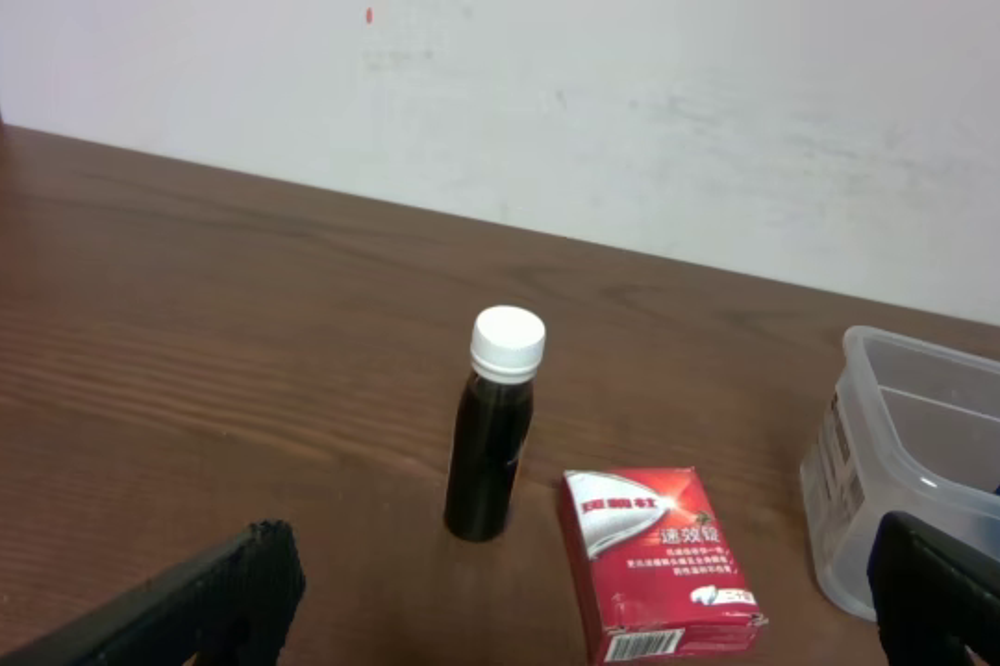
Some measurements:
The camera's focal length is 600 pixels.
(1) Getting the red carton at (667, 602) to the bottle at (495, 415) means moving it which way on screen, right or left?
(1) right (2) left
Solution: 2
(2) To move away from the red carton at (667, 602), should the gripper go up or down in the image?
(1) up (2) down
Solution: 1
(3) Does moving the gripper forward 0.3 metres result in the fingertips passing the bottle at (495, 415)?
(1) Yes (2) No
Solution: 1
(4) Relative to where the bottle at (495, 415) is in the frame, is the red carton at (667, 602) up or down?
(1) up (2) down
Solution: 2
